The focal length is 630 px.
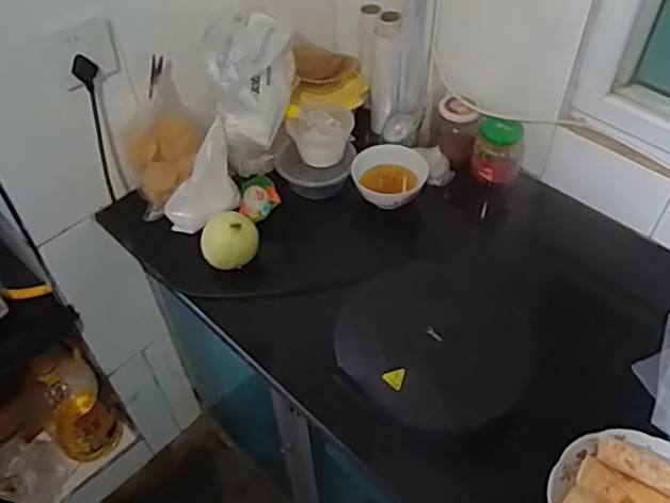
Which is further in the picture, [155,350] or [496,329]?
[155,350]

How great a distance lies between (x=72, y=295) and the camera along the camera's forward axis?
47.77 inches

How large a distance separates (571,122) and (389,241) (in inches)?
14.73

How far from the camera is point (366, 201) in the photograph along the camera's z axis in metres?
1.141

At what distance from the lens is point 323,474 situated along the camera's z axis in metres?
1.610

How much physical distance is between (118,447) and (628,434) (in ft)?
4.173

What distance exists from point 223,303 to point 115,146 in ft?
1.096

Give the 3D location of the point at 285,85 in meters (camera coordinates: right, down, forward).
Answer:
(-0.085, -0.284, 1.073)

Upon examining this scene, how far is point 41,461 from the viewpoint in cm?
156.1

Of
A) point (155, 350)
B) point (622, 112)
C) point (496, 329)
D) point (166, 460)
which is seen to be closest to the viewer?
point (496, 329)

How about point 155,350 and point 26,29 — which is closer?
point 26,29

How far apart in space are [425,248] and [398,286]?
0.332m

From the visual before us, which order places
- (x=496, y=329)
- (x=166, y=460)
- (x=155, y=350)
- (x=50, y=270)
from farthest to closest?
(x=166, y=460), (x=155, y=350), (x=50, y=270), (x=496, y=329)

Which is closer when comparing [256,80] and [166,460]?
[256,80]

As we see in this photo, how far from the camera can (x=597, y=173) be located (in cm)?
103.0

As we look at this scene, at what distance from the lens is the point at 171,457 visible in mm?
1702

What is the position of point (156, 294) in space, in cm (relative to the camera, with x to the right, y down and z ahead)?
(-39.6, 9.6, 138.9)

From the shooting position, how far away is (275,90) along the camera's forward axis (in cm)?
105.1

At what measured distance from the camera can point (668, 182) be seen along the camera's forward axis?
3.155 ft

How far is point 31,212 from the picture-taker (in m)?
1.047

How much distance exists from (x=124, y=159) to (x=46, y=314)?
0.408 metres

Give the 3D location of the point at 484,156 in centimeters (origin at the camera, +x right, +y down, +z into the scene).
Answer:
(25.9, -16.5, 108.1)

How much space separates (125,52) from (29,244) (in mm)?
374
